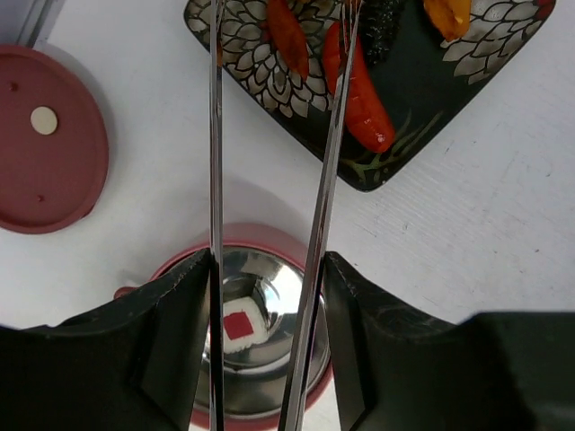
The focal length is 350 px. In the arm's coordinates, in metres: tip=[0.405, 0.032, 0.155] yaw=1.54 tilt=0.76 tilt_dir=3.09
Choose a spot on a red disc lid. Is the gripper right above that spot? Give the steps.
Red disc lid: pixel (52, 152)
Spot straight below the gripper: (273, 217)
Gap right in the image ≈ -0.177 m
Gap up in the image ≈ 0.055 m
Image right, in the arm's axes = (cos(yaw), sin(yaw)) = (cos(1.54), sin(1.54)) = (0.031, 1.000)
Image up, in the arm's axes = (-sin(yaw), cos(yaw)) = (-1.000, 0.031)
Move = gap right × image right + gap up × image up = -0.177 × (0.031, 1.000) + 0.055 × (-1.000, 0.031) = (-0.060, -0.175) m
Goal = tip + move = (0.405, 0.032) + (-0.060, -0.175) = (0.345, -0.143) m
Length of the move = √((-0.060)² + (-0.175)²) = 0.185 m
Lined up (within 0.02 m)? 0.185 ≥ 0.02, so no
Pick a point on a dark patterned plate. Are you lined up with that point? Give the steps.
Dark patterned plate: pixel (429, 76)
Spot straight below the gripper: (273, 217)
Gap right in the image ≈ 0.117 m
Gap up in the image ≈ 0.108 m
Image right, in the arm's axes = (cos(yaw), sin(yaw)) = (cos(1.54), sin(1.54)) = (0.031, 1.000)
Image up, in the arm's axes = (-sin(yaw), cos(yaw)) = (-1.000, 0.031)
Move = gap right × image right + gap up × image up = 0.117 × (0.031, 1.000) + 0.108 × (-1.000, 0.031) = (-0.104, 0.120) m
Goal = tip + move = (0.405, 0.032) + (-0.104, 0.120) = (0.301, 0.152) m
Length of the move = √((-0.104)² + 0.120²) = 0.159 m
Lined up (within 0.02 m)? 0.159 ≥ 0.02, so no
